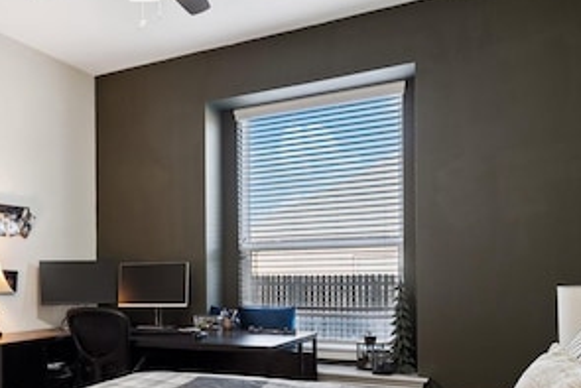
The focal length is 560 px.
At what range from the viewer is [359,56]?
13.0ft

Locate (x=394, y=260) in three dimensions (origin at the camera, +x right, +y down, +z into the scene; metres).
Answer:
(0.68, 0.48, 4.03)

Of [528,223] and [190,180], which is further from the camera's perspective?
[190,180]

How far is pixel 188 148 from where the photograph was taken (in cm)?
433

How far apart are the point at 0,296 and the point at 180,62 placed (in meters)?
2.24

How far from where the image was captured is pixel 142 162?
447 centimetres

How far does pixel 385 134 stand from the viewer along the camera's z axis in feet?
13.6

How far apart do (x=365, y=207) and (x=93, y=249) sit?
2229 mm

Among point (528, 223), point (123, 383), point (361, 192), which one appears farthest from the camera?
point (361, 192)

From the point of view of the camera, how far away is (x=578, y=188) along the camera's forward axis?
3443 millimetres

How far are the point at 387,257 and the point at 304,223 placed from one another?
0.64 metres

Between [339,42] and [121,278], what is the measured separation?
2299 mm

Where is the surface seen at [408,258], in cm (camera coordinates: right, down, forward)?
(77, 46, 400)

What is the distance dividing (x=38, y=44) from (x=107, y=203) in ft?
4.40

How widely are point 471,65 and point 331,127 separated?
3.24ft

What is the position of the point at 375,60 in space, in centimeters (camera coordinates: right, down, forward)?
(50, -84, 392)

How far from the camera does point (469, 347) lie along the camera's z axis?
3523 millimetres

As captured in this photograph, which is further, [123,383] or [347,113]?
[347,113]

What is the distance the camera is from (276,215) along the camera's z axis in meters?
4.35

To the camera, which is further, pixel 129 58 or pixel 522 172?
pixel 129 58

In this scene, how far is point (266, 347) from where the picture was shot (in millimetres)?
3135

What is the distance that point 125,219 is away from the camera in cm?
446

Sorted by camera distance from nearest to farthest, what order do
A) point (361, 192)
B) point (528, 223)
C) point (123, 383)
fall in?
1. point (123, 383)
2. point (528, 223)
3. point (361, 192)
